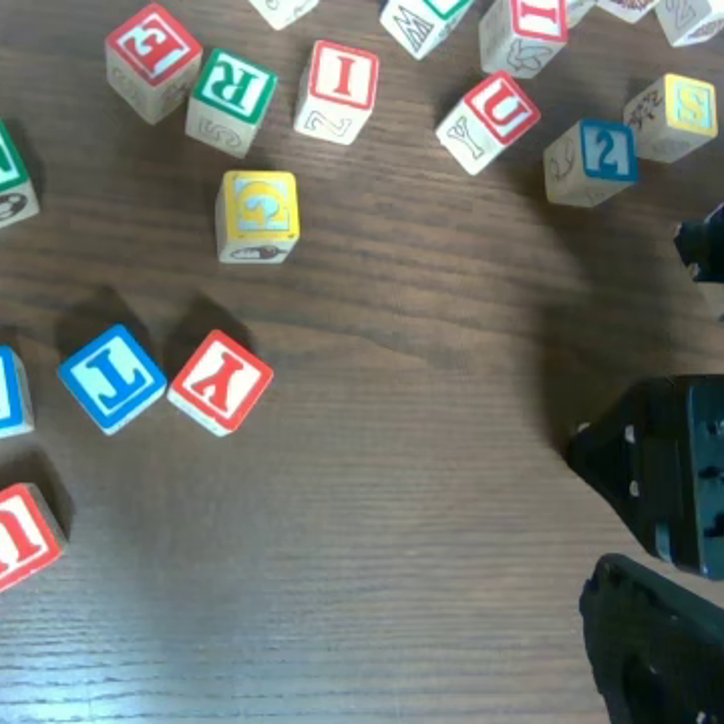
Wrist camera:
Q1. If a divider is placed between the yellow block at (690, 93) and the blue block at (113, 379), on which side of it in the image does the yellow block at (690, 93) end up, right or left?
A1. right

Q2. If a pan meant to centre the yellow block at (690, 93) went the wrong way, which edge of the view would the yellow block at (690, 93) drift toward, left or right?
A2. right

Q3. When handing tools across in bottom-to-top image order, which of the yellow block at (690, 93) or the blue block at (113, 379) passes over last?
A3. the yellow block

